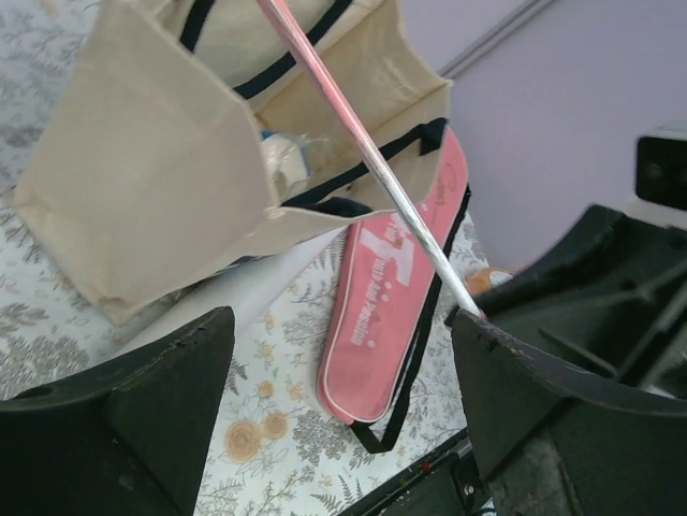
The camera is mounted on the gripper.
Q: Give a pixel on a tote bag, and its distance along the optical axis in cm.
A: (x=140, y=183), 28.6 centimetres
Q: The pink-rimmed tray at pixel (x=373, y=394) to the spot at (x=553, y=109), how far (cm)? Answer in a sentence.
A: I can't spot any pink-rimmed tray.
